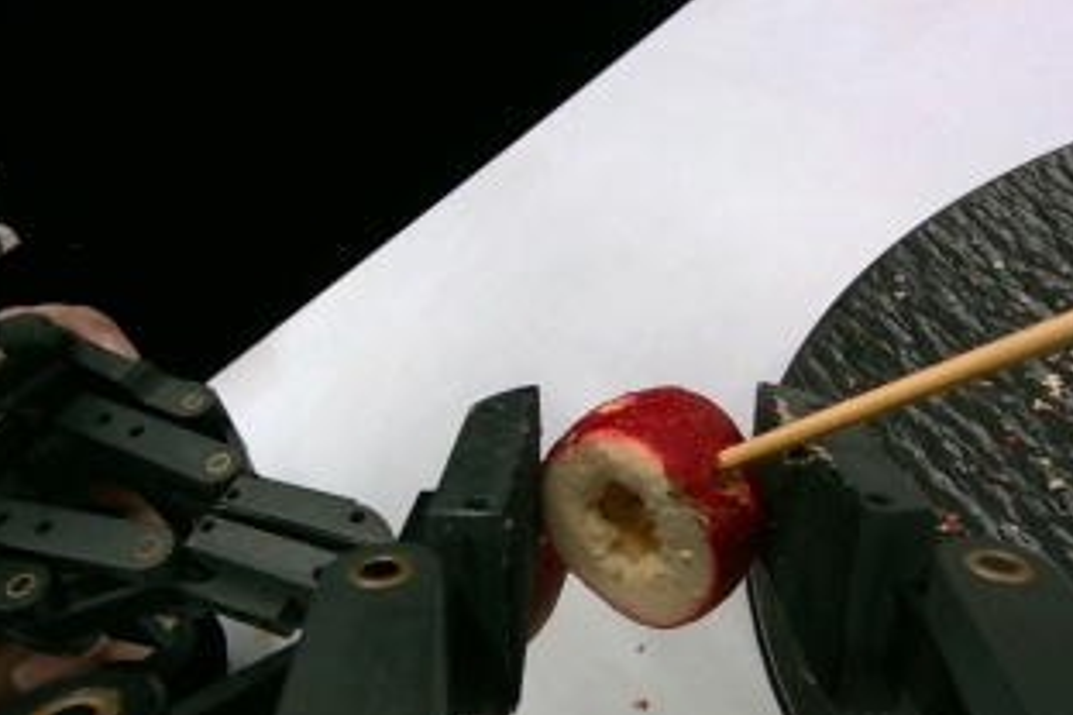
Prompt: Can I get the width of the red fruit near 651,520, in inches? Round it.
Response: Roughly 1in.

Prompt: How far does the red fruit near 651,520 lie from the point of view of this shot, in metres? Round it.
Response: Roughly 0.09m.

